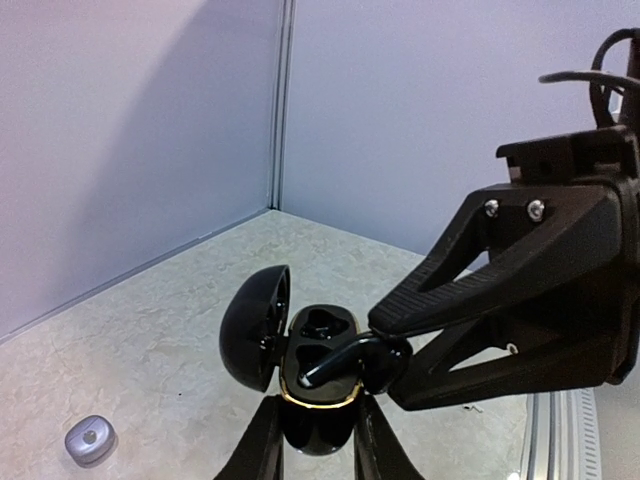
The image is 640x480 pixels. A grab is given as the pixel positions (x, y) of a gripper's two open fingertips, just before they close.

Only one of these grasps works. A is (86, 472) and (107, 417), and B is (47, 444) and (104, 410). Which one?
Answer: A

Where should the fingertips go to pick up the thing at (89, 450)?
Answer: [[62, 460], [121, 423]]

